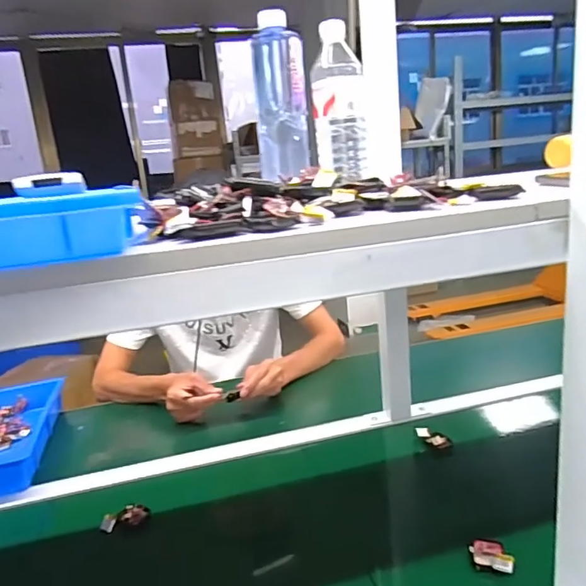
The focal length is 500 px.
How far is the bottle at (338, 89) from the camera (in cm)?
66.8
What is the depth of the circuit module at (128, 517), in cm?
72.3
